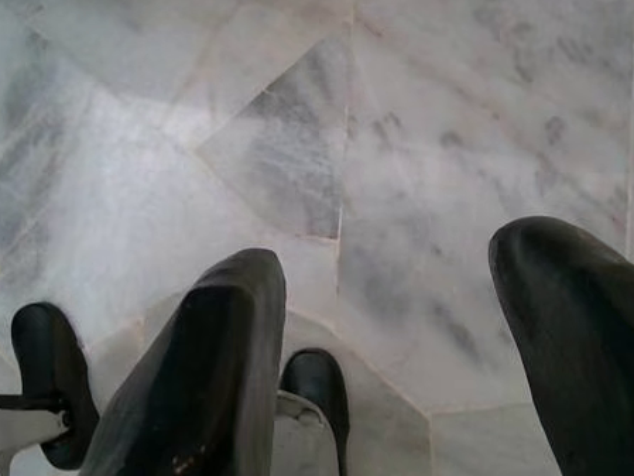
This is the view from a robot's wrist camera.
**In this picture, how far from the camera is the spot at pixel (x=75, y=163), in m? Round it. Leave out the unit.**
0.66

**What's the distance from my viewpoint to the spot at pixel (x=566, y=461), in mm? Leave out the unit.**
77

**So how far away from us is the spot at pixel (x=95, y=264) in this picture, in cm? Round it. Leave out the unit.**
66

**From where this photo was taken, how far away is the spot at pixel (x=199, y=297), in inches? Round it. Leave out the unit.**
3

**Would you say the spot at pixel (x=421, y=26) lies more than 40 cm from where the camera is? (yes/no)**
Yes.

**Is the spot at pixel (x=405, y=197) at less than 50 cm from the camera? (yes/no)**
No.

